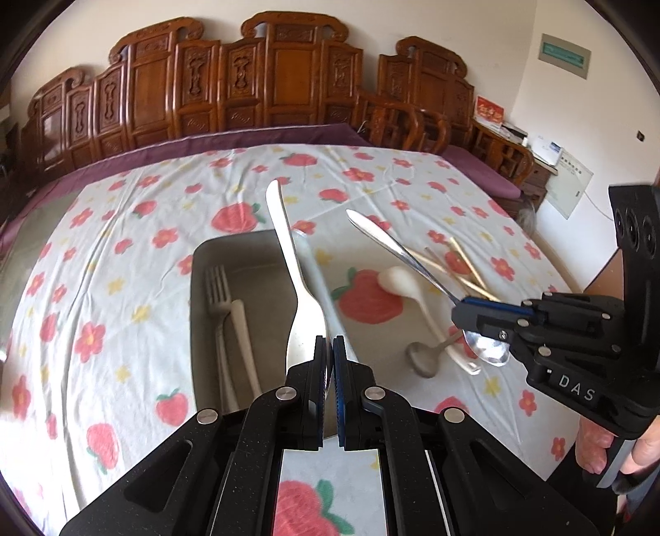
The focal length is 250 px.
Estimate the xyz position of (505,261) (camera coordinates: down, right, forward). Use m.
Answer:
(-0.036, 0.321, 0.384)

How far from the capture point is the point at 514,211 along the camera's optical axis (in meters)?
1.084

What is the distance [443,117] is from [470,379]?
88.4cm

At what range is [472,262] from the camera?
36.3 centimetres

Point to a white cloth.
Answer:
[103,268]

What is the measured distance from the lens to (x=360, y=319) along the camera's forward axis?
0.269 meters

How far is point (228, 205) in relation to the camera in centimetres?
37.7

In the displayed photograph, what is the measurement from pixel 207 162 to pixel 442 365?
584mm

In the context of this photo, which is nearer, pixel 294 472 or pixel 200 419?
pixel 200 419

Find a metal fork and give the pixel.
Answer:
(289,264)

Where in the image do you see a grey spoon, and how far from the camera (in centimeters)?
(425,359), 24.5 centimeters

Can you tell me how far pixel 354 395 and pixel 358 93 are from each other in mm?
1345

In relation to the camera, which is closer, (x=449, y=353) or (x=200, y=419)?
(x=200, y=419)

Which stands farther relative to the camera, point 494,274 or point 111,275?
point 494,274

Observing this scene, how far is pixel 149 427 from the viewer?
0.517ft

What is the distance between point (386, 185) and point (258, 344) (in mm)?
406

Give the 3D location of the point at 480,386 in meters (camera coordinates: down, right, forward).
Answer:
(0.117, 0.167, 0.227)

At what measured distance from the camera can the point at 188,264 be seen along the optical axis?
11.28 inches

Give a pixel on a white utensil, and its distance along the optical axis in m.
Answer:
[243, 338], 0.226 m

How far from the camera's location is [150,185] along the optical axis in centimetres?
40.4

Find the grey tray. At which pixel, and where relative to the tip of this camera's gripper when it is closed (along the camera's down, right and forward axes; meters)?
[202,264], offset (-0.052, -0.132, 0.111)

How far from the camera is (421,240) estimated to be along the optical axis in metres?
0.377
